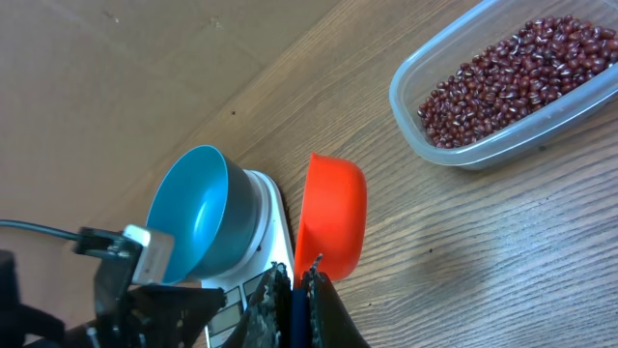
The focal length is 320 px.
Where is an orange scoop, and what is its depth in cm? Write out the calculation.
Position in the image: (333, 213)
Endpoints: (301, 219), (364, 228)
Apparent span = sqrt((364 - 301)^2 + (228 - 219)^2) = 64 px
True span ≈ 2.7 cm
Depth = focal length * true span / apparent span = 320 * 2.7 / 64 = 13.5 cm
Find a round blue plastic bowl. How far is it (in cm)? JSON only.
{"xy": [205, 203], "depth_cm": 44.4}
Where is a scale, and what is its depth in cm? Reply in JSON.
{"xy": [268, 249], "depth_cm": 37.1}
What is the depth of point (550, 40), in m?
0.238
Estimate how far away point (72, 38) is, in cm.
47.4
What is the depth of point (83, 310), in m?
0.687
